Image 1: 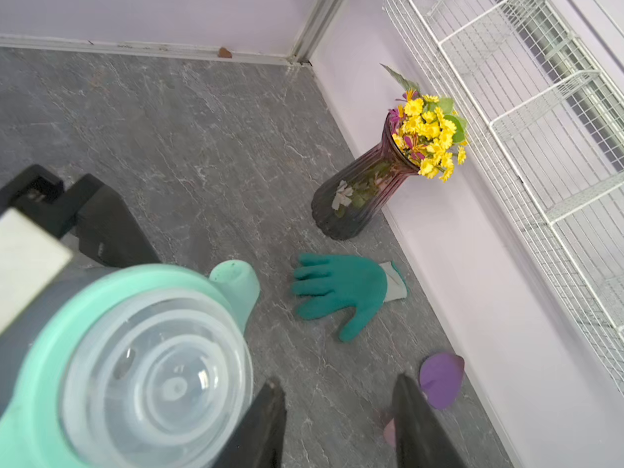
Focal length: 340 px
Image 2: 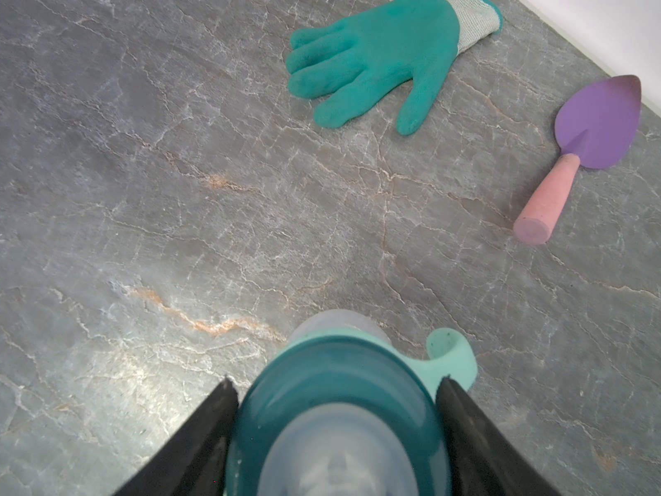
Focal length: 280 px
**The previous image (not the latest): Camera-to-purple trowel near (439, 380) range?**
560 mm

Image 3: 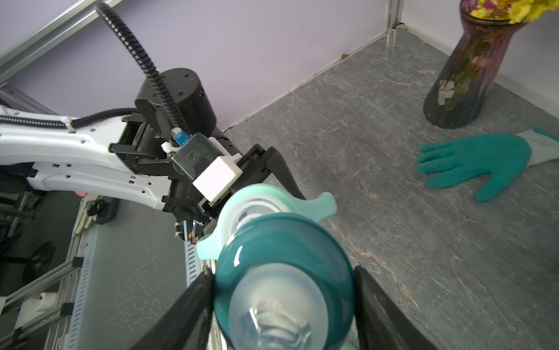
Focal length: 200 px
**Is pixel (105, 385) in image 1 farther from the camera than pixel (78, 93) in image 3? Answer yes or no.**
no

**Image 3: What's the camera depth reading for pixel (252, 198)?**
134 mm

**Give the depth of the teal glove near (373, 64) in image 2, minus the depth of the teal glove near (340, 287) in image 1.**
-278 mm

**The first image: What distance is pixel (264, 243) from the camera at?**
512 mm

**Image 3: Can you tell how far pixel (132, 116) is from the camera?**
252 mm

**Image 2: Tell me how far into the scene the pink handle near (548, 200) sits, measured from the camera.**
222 mm

